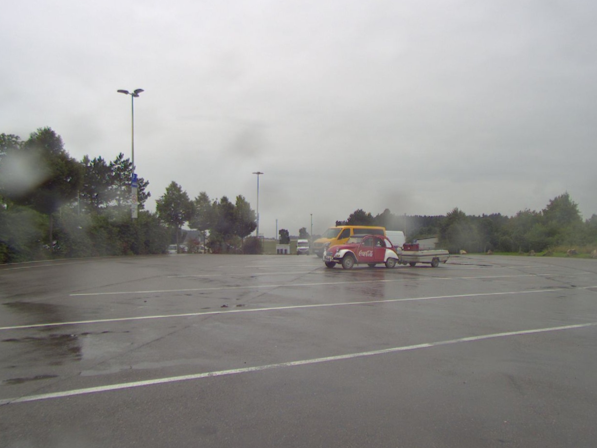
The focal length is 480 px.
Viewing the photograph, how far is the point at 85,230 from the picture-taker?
25.2 metres

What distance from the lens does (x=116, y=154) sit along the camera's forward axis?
193 feet

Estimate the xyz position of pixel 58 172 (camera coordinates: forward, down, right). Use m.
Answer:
(21.75, -2.34, -11.37)

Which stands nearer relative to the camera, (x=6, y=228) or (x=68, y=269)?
(x=68, y=269)

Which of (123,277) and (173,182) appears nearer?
(123,277)

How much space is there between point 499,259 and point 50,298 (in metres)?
26.2

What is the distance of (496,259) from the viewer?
2946 centimetres

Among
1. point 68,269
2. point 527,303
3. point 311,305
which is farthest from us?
point 68,269

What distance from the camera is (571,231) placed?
6981 cm

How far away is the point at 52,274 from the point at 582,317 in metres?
13.8

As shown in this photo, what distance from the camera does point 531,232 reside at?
7932 cm

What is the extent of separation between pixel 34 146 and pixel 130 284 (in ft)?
46.0

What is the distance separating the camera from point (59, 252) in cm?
2282

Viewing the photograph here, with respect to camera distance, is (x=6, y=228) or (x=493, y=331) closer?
(x=493, y=331)

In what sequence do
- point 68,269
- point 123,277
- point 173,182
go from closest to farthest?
point 123,277 < point 68,269 < point 173,182

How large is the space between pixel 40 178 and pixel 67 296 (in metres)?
14.2

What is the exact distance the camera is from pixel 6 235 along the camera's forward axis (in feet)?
65.3

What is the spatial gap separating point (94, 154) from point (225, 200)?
20115 millimetres

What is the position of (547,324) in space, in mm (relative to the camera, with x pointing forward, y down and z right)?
(8589, 1650, 4226)

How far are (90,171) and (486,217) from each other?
58179mm

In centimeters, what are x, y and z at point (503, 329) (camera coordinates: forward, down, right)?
(791, 161, 323)

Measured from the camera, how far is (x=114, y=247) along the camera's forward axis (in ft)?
90.0

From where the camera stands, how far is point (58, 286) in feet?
38.0
